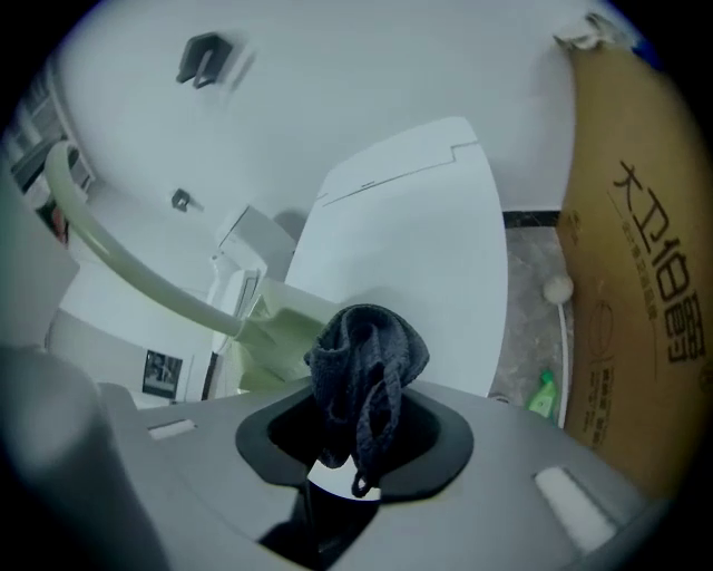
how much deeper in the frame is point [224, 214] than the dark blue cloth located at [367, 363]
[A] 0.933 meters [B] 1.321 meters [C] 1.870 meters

A

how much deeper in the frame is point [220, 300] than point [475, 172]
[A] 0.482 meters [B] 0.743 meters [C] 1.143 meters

C

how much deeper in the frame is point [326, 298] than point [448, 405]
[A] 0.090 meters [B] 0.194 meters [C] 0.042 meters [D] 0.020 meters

B

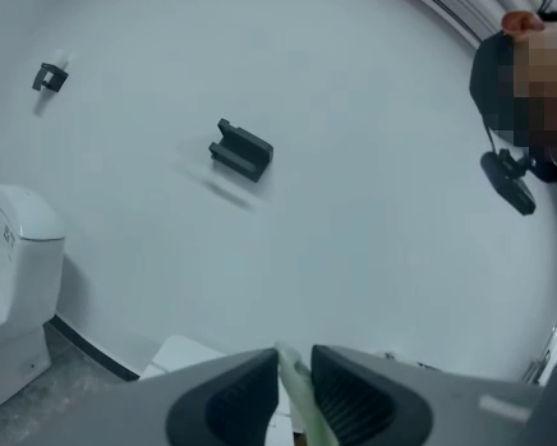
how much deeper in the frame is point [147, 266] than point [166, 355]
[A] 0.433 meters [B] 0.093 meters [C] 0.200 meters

C

